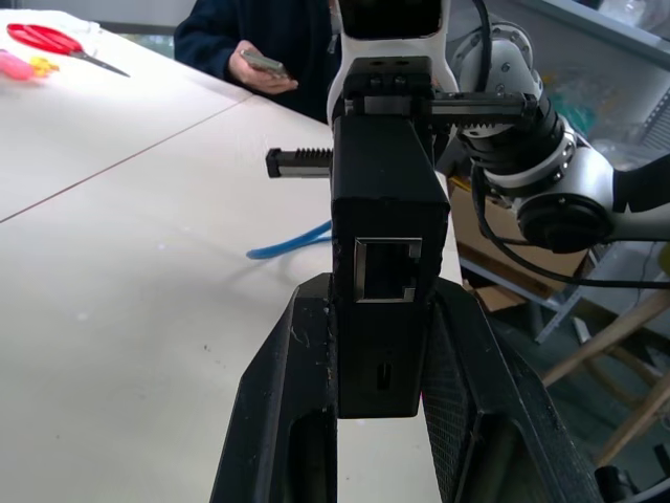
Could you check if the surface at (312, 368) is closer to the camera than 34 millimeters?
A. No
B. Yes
A
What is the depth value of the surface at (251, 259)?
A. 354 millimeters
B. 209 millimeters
A
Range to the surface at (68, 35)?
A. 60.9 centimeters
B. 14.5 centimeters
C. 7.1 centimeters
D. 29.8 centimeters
A
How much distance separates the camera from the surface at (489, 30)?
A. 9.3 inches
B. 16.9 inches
A
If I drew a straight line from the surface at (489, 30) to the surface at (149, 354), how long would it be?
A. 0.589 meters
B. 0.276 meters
B
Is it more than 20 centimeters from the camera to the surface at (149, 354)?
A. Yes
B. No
A
